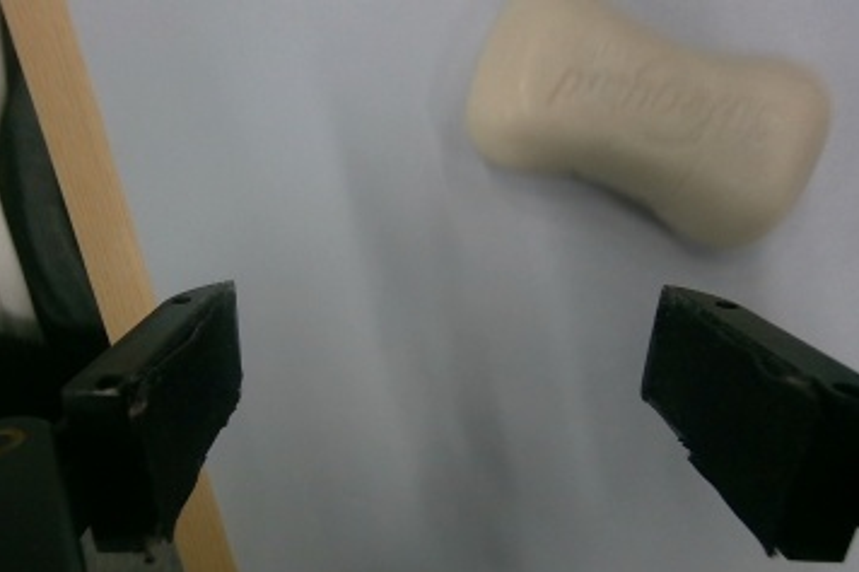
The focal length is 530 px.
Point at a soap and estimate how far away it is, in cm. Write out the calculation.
Pixel: (684, 126)
Opposite edges: (478, 63), (808, 173)
Span in pixels = sqrt((808 - 478)^2 + (173 - 63)^2) = 348 px
Actual span ≈ 8.9 cm
Depth = focal length * actual span / span in pixels = 530 * 8.9 / 348 = 13.6 cm
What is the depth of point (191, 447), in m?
0.075
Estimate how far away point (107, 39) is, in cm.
16.9
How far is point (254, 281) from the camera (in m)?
0.176
